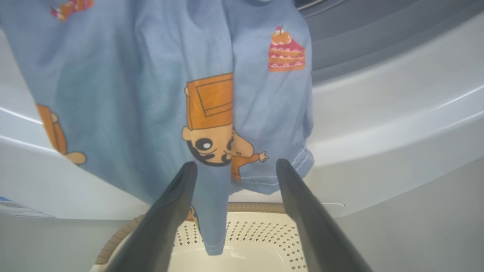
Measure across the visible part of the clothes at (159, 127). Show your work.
Real size ≈ 13.9 cm
Opposite edges: (45, 127), (312, 127)
Apparent size = 312 - 45 = 267 px
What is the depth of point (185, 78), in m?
0.089
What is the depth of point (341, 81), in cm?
11.8
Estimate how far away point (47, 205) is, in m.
0.227
